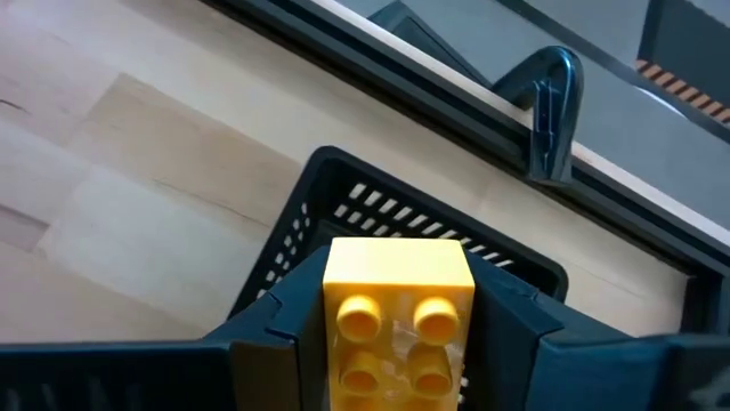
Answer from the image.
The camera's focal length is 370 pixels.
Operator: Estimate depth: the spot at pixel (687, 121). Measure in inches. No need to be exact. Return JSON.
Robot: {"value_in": 57}
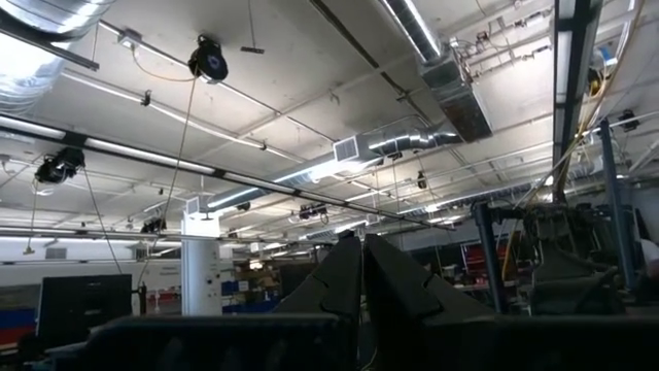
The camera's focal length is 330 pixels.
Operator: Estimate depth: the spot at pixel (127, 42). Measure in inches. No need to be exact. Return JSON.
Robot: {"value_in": 89}
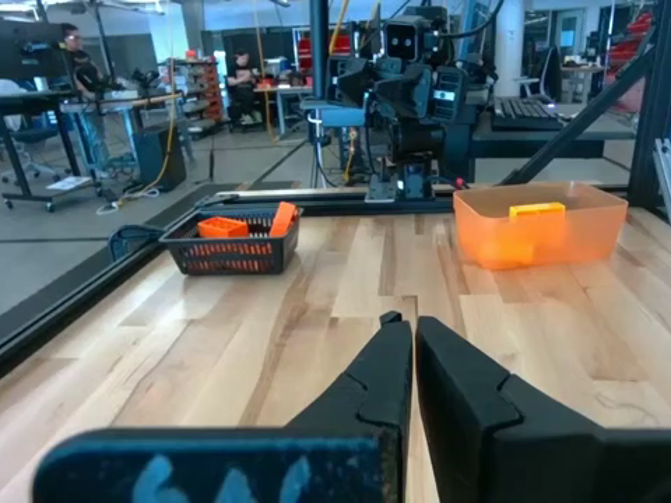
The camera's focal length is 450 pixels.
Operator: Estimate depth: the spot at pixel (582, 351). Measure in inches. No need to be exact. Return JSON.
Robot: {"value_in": 12}
